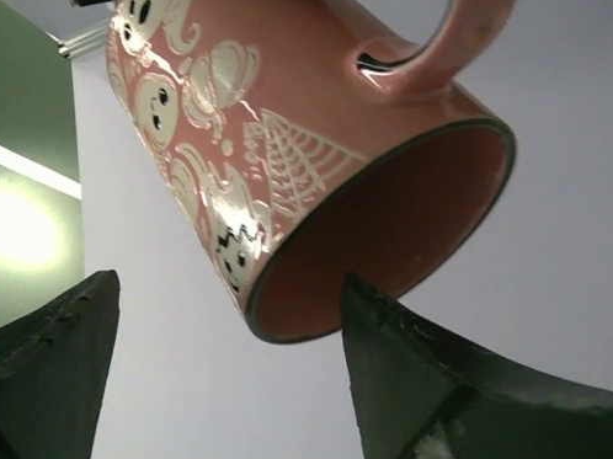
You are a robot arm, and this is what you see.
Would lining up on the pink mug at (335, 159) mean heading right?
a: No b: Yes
b
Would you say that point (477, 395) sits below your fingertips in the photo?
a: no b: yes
b
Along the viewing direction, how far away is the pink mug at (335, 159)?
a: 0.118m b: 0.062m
a
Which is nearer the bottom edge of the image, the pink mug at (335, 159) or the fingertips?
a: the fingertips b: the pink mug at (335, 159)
a
